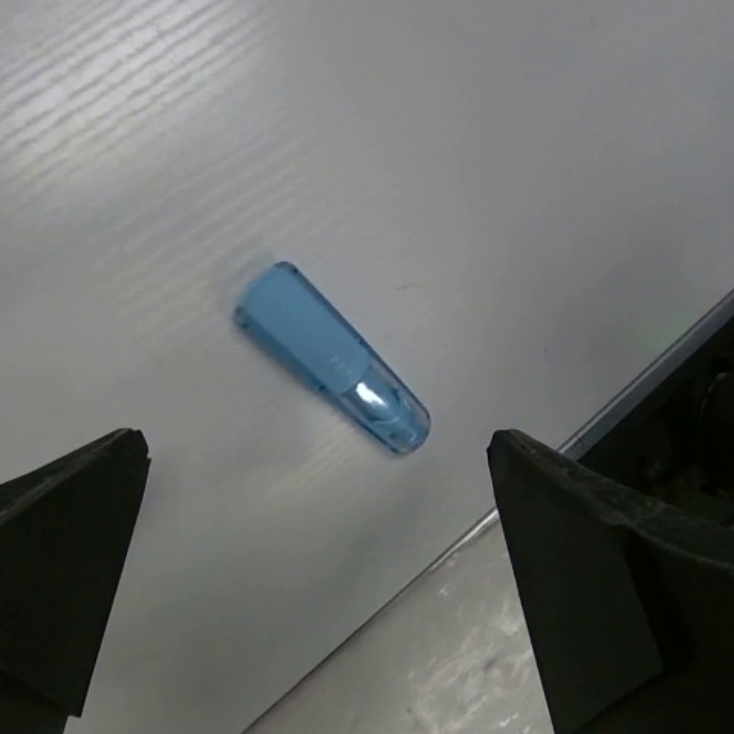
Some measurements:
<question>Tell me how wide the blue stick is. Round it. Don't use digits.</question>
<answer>Three centimetres</answer>
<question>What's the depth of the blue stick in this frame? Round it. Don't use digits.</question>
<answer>Twenty-one centimetres</answer>
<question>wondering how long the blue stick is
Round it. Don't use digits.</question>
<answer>Nine centimetres</answer>
